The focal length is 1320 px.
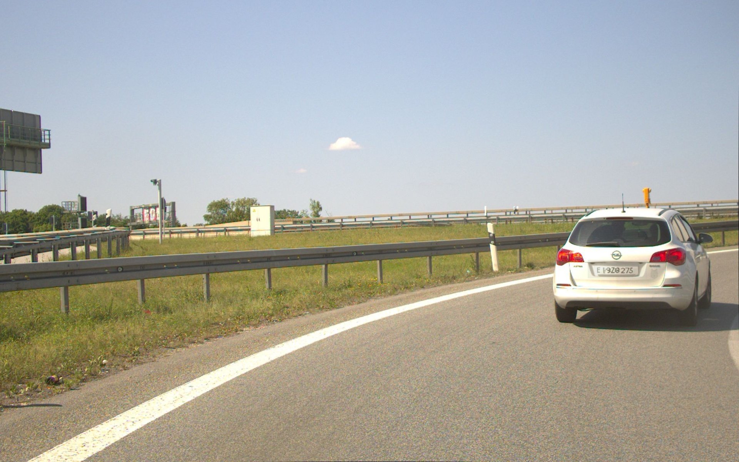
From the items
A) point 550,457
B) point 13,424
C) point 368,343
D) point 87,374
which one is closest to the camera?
point 550,457

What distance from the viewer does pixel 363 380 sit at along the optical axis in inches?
464

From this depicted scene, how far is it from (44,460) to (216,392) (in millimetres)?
3069

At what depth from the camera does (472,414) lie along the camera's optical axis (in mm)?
9925

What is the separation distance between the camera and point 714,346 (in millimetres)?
14905

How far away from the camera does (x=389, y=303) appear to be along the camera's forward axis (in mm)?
20297

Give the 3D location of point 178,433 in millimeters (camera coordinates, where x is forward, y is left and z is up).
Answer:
(8988, 1289, -1403)

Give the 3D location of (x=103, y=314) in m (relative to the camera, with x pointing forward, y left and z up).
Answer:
(16.64, 3.32, -1.11)

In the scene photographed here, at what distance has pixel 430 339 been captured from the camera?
15.3 metres

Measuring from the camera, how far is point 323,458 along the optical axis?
8.19m

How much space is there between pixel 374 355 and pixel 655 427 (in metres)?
4.61

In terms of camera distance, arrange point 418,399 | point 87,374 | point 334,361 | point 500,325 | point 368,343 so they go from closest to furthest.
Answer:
point 418,399, point 87,374, point 334,361, point 368,343, point 500,325

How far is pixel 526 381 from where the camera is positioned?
39.1ft

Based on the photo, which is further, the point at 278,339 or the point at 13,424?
the point at 278,339

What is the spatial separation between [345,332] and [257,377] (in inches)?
168

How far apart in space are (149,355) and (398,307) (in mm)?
6933

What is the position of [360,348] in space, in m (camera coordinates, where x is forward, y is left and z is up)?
(14.39, 0.07, -1.32)

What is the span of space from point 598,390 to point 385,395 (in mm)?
1888

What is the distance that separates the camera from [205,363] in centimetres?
1282

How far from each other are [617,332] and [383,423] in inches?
297

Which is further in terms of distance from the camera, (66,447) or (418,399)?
(418,399)

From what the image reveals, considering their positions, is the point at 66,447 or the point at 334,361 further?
the point at 334,361

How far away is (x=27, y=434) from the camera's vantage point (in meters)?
8.80
